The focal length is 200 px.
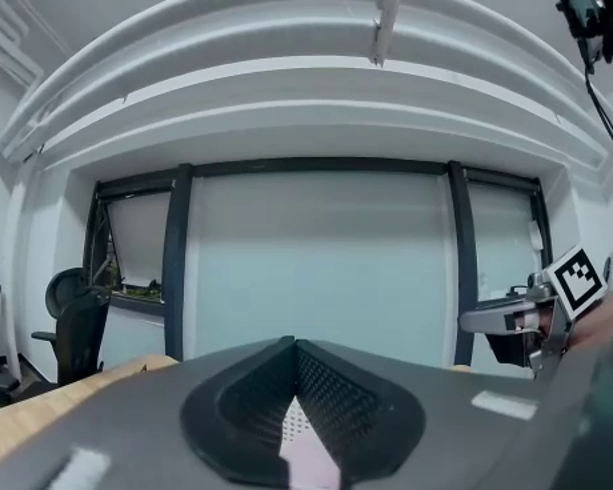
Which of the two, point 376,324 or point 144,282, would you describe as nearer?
point 376,324

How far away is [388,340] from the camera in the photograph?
3.452ft

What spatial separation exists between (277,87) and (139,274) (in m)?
1.746

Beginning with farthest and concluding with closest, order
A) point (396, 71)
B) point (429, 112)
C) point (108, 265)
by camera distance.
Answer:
point (108, 265), point (429, 112), point (396, 71)

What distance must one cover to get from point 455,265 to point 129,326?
2.215 metres

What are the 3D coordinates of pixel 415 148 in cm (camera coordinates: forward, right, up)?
(99.0, 61.0, 53.3)

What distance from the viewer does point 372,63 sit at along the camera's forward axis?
26.37 inches

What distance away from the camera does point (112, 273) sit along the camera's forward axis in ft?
4.347

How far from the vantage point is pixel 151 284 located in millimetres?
1337

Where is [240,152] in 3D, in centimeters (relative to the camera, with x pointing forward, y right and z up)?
(105.6, -37.5, 53.6)

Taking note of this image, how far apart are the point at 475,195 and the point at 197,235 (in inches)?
71.80

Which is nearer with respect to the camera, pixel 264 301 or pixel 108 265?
pixel 264 301

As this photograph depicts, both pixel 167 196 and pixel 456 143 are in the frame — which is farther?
pixel 167 196

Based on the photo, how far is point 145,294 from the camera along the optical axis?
1.272 meters

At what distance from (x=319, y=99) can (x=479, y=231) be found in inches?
48.81

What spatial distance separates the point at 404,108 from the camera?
33.62 inches

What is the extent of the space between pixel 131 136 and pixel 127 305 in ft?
3.646

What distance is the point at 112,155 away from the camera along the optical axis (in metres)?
0.870

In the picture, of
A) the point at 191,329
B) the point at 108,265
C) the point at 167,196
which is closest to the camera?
the point at 191,329

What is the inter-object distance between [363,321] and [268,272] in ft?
1.970

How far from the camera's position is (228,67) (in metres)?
0.713

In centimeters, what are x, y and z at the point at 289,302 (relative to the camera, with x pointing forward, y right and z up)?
(109.6, -9.1, -32.5)

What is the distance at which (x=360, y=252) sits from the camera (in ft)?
3.670
